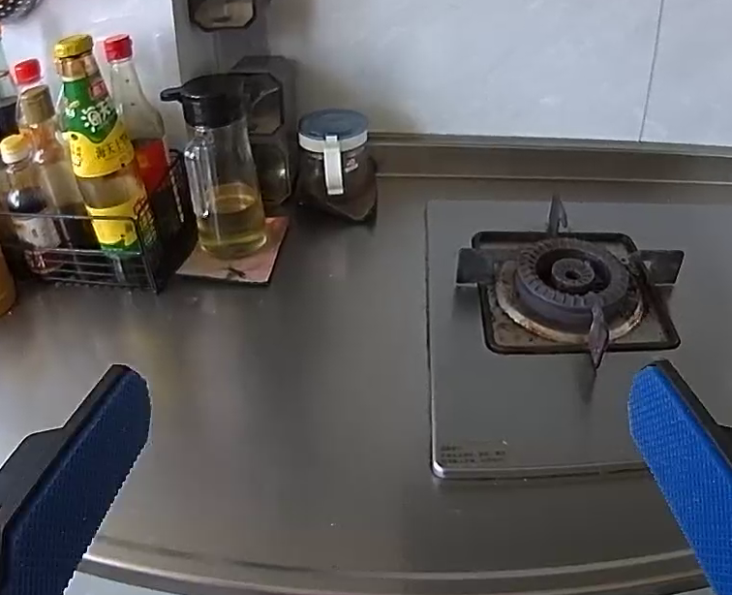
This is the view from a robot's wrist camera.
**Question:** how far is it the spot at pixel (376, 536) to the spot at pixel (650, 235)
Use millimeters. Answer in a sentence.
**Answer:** In the real scene, the spot at pixel (376, 536) and the spot at pixel (650, 235) are separated by 488 millimeters, point to point.

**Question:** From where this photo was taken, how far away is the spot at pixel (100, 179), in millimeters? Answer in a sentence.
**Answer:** Looking through the camera, the spot at pixel (100, 179) is about 532 millimeters away.

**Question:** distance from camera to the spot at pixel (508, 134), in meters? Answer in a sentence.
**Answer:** From the viewpoint of this photo, the spot at pixel (508, 134) is 0.777 meters away.

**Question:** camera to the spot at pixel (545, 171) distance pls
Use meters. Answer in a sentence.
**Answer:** The estimated depth of the spot at pixel (545, 171) from the camera is 0.784 meters.

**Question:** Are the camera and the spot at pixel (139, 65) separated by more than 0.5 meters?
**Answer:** Yes

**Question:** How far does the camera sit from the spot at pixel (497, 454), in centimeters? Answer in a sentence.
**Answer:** The camera is separated from the spot at pixel (497, 454) by 43.9 centimeters.

